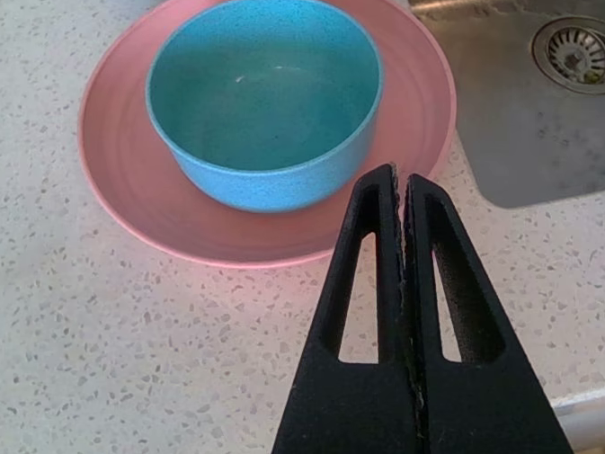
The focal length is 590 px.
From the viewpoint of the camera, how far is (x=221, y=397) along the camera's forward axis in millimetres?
253

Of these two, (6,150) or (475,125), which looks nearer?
(6,150)

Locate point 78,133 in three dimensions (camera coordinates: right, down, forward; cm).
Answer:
(-10.8, -4.6, 29.1)

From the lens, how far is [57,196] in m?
0.307

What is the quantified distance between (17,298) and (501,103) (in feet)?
1.615

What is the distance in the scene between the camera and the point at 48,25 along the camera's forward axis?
37.3 centimetres

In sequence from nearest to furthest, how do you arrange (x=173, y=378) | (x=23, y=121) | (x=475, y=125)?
1. (x=173, y=378)
2. (x=23, y=121)
3. (x=475, y=125)

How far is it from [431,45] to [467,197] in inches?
3.28

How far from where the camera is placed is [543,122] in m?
0.582

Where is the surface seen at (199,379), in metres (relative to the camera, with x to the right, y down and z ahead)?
(-0.044, 0.065, 0.257)

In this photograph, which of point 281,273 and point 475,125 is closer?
point 281,273

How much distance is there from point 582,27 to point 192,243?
572 mm

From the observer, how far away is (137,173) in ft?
0.952

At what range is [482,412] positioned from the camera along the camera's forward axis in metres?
0.077

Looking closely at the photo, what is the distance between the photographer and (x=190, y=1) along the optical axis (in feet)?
1.098

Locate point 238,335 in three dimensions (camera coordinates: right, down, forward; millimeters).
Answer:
(-28, 48, 265)

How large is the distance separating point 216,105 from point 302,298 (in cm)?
11.2

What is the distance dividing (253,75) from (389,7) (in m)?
0.085

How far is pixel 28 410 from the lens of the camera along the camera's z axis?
25.6cm

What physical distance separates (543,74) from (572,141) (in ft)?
0.297

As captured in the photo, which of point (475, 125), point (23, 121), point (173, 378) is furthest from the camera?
point (475, 125)

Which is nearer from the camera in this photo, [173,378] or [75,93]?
[173,378]

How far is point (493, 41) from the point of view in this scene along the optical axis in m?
0.640
